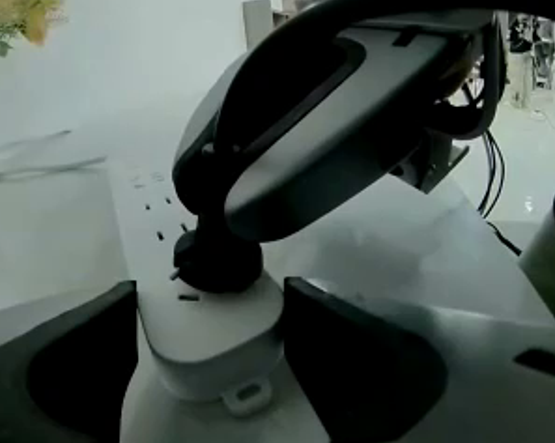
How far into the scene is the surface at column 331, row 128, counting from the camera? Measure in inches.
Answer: ~4.0 in
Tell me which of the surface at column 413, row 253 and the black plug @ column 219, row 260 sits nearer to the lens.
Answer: the black plug @ column 219, row 260
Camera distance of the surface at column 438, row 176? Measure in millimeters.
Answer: ~174 mm
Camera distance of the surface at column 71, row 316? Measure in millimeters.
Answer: ~53 mm
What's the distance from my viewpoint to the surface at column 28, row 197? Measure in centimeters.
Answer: ~22.0 cm
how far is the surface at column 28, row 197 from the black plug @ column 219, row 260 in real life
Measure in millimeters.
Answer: ~257 mm
